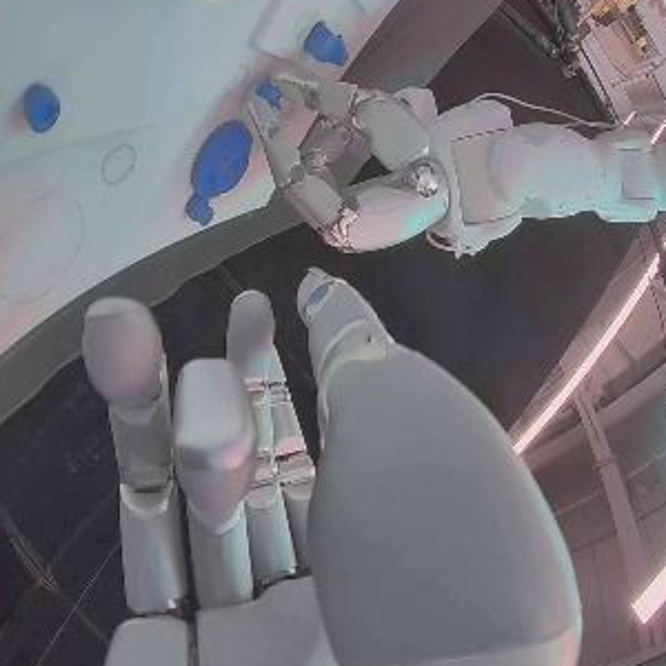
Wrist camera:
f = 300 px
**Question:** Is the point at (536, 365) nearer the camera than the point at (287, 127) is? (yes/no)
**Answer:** No.

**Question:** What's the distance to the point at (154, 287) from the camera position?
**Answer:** The point at (154, 287) sits about 0.295 m away.

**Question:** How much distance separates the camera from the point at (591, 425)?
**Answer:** I'd estimate 1.795 m.

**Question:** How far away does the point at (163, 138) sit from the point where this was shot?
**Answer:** I'd estimate 0.176 m.

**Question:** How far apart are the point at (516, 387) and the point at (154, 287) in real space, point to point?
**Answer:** 1.272 m

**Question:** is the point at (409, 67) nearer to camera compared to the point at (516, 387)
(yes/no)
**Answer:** Yes.

